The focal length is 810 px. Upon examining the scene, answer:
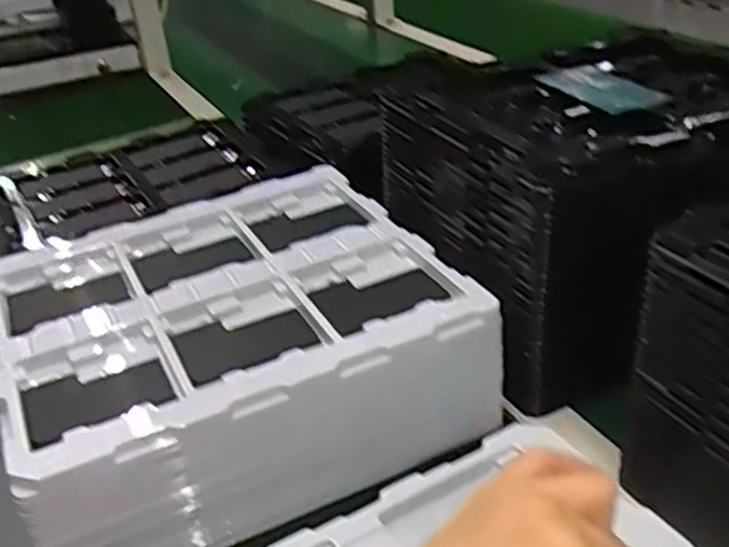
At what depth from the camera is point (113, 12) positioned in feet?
4.603

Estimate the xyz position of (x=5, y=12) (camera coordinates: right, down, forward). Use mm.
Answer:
(-610, -444, 1361)

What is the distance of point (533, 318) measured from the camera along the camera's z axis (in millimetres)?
547

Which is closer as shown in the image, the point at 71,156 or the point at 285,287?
the point at 285,287

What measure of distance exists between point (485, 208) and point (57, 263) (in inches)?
13.34

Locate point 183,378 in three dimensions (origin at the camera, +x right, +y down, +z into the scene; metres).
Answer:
(-0.116, 0.067, 0.514)

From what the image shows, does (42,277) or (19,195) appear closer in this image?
(42,277)

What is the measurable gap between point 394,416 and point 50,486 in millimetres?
216

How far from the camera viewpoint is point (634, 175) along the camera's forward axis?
52.8cm

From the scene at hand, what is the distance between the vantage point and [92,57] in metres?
1.392

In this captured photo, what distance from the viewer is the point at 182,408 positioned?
1.578 ft

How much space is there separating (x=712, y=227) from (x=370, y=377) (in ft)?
0.699

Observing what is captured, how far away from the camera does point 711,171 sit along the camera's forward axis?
0.558 meters

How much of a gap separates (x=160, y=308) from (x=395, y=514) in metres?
0.228

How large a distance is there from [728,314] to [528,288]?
0.491ft

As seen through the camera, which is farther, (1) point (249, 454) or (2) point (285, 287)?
(2) point (285, 287)

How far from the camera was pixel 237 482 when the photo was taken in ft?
1.627

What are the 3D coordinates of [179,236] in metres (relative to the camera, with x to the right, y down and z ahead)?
(-0.153, -0.030, 0.665)

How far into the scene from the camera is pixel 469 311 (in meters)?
0.532

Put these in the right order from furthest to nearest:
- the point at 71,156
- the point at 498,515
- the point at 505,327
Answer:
the point at 71,156 → the point at 505,327 → the point at 498,515

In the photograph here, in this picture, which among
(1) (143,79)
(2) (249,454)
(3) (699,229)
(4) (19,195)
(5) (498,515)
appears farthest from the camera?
(1) (143,79)

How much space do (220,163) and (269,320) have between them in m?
0.340

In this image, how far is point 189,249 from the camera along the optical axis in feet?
2.152
